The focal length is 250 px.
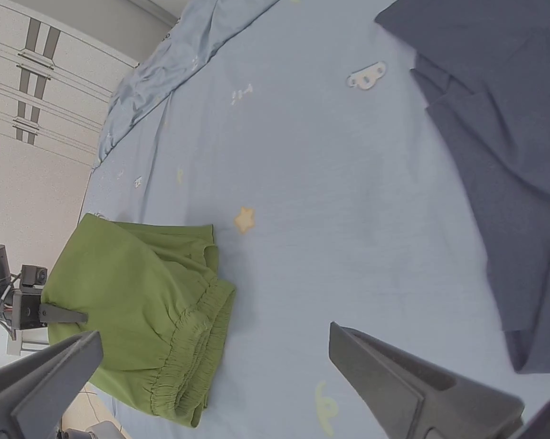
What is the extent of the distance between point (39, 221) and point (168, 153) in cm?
257.8

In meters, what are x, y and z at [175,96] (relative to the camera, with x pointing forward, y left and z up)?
(0.615, 0.270, 0.356)

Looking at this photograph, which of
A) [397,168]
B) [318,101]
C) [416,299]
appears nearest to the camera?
[416,299]

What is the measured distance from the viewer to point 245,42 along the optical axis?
1.508 feet

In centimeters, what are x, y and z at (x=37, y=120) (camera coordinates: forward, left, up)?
(125.7, 180.8, 80.2)

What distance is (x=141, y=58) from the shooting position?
105.5 centimetres

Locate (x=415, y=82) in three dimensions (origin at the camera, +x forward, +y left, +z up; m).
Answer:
(0.231, -0.155, 0.139)

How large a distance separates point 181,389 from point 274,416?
10.7 cm

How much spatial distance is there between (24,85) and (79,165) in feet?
3.827

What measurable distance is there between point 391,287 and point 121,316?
0.987ft

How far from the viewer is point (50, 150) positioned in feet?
5.462

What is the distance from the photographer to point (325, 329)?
0.229 metres

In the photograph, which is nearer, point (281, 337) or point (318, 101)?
point (281, 337)

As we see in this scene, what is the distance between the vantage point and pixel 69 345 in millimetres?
59

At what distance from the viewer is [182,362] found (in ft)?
0.803

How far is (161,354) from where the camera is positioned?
0.812 ft

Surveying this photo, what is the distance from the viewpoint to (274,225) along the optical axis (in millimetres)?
298

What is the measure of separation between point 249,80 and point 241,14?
0.225 meters

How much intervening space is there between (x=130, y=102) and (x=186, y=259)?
798mm

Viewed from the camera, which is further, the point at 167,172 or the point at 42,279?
the point at 167,172

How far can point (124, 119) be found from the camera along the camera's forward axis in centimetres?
79.8

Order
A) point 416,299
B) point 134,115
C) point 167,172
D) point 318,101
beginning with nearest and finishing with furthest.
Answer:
point 416,299, point 318,101, point 167,172, point 134,115
